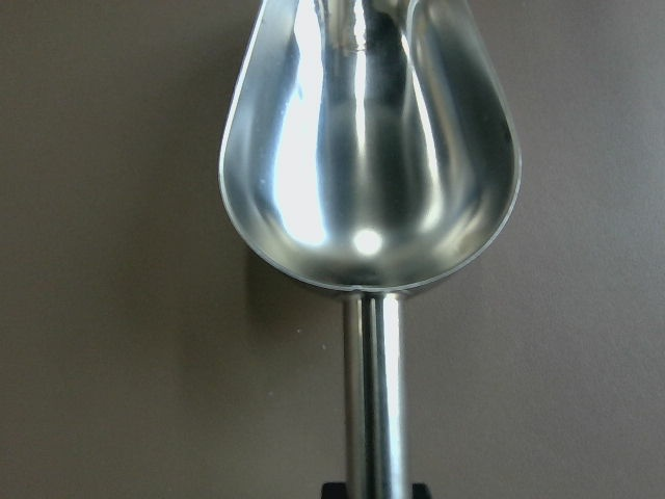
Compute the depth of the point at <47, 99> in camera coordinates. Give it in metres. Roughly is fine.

0.21 metres

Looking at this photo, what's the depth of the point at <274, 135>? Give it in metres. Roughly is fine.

0.17 metres

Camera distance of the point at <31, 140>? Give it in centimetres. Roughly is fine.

20 centimetres

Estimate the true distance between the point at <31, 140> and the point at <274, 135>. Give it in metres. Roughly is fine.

0.11 metres

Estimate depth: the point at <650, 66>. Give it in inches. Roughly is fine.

8 inches

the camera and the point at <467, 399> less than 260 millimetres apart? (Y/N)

Y

